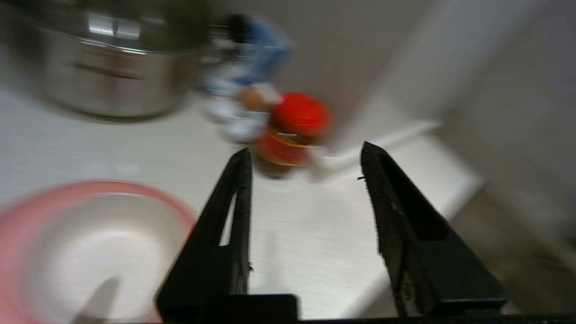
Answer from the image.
Is the surface at x=165, y=263 or the surface at x=198, y=36 the nearer one? The surface at x=165, y=263
Is the surface at x=75, y=181 or the surface at x=258, y=215 the nearer one? The surface at x=75, y=181
How far off is the surface at x=258, y=215 from the surface at x=75, y=181? Report lengths in cm. About 22 cm
What's the as-the-crow-flies distance from the surface at x=165, y=263 to the surface at x=198, y=36? Report lengths in cm. About 34 cm
